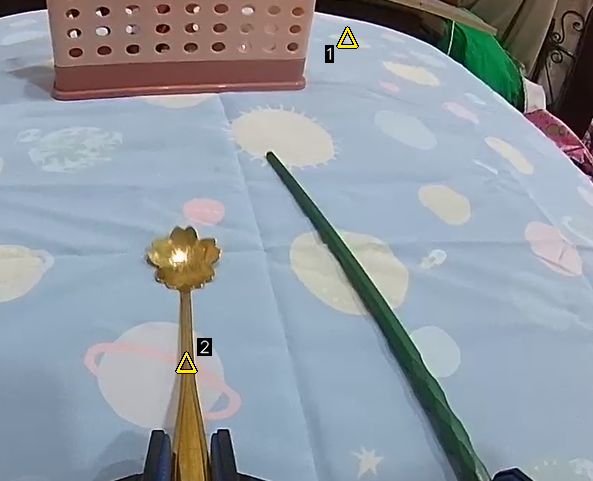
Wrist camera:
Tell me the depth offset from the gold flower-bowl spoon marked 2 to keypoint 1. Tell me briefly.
Approximately 35.8 centimetres.
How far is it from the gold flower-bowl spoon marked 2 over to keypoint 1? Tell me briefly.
Approximately 46.6 centimetres.
